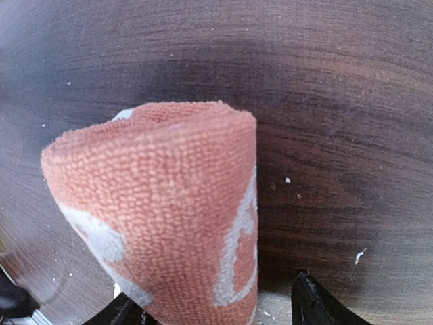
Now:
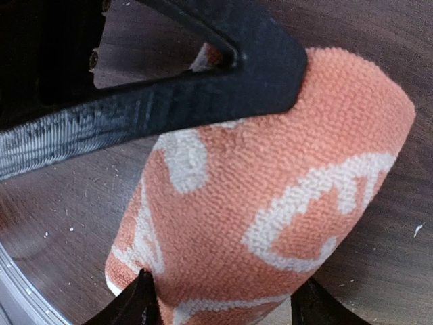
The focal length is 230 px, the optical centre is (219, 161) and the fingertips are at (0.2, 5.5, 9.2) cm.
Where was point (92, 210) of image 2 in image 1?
[81, 259]
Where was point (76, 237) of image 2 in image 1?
[75, 281]
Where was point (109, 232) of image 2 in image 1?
[96, 275]
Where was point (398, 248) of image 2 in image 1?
[341, 276]
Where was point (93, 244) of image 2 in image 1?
[88, 285]
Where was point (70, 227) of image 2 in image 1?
[69, 272]
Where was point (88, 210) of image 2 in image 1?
[78, 259]
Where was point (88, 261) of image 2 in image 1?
[88, 299]
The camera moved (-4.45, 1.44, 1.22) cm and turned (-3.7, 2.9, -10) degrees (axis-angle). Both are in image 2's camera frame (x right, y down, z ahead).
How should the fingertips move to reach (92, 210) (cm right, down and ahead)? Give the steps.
Match in image 1: (81, 259)
Lens distortion: too large to triangulate
Depth ≈ 13.5 cm
Right of the camera ≈ -8.5 cm
Down from the camera ≈ 3.3 cm
Offset = (right, down, depth) - fingertips = (-8.5, 3.3, 13.5) - (0.2, 5.5, 9.2) = (-8.7, -2.2, 4.3) cm
Is that point where the fingertips would close? no
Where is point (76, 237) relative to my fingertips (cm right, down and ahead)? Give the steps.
Match in image 1: (75, 281)
Lens distortion: too large to triangulate
Depth ≈ 14.6 cm
Right of the camera ≈ -11.1 cm
Down from the camera ≈ 5.9 cm
Offset = (right, down, depth) - fingertips = (-11.1, 5.9, 14.6) - (0.2, 5.5, 9.2) = (-11.3, 0.4, 5.4) cm
Is that point where the fingertips would close? no
